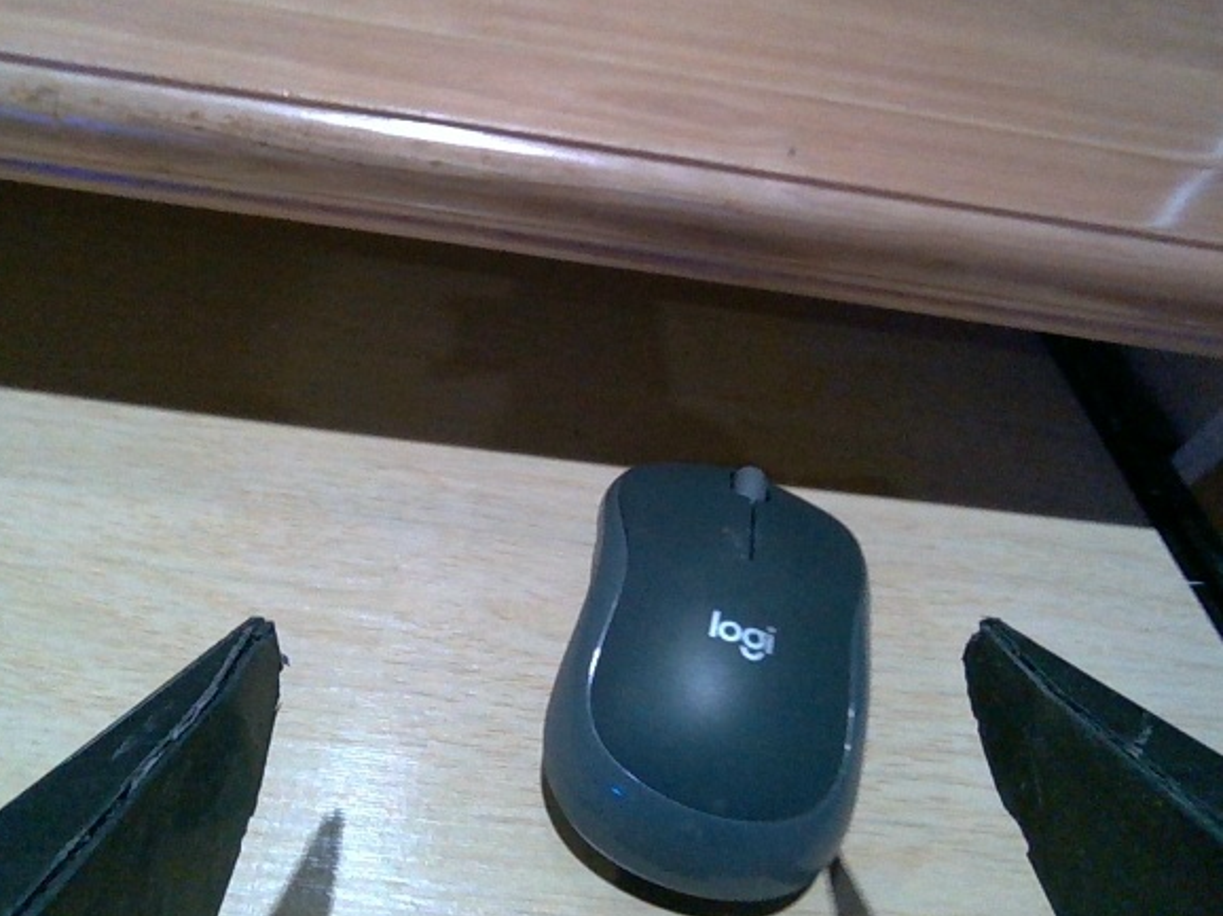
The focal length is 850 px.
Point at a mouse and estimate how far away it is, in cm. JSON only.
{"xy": [703, 739], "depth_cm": 13.5}
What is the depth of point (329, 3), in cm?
18.6
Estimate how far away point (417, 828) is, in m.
0.148
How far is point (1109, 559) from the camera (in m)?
0.214
